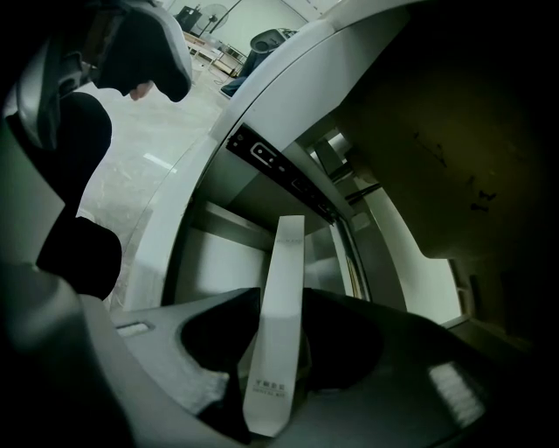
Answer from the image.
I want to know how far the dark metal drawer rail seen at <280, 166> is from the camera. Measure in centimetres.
About 13.8 centimetres from the camera.

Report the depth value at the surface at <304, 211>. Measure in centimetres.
Estimated at 20.9 centimetres.

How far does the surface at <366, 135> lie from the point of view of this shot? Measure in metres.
Approximately 0.182 metres.

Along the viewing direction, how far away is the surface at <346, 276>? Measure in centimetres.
It's about 42.3 centimetres away.

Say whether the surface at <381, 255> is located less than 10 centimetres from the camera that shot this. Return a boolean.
False

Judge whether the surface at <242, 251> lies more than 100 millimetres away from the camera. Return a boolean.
True

